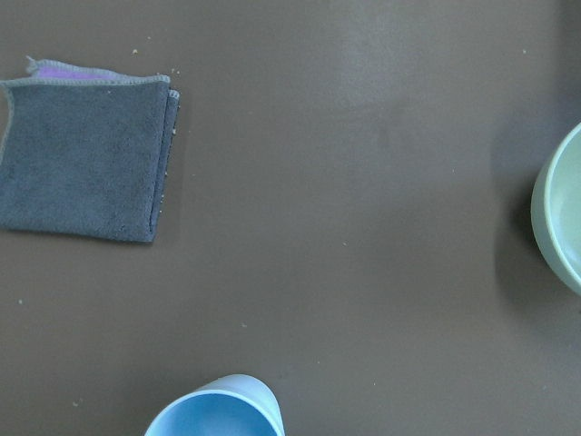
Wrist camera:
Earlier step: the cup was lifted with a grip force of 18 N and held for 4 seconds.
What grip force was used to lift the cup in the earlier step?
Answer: 18 N
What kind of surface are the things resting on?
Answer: A flat brown surface
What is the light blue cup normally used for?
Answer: Holding drinks
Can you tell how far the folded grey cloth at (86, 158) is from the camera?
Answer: 310 mm
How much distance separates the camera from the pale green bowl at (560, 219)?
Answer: 289 mm
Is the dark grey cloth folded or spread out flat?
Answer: Folded
